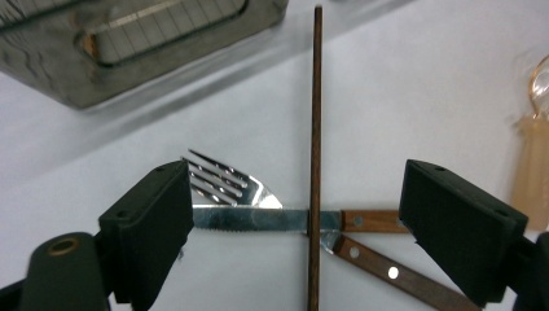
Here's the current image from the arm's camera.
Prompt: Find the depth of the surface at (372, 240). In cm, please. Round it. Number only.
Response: 18

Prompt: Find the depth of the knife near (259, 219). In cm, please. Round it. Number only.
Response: 17

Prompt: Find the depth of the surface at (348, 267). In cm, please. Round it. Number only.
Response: 18

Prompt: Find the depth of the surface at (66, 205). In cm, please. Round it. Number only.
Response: 16

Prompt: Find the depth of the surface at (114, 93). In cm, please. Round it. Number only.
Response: 17

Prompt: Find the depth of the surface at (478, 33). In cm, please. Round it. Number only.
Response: 21

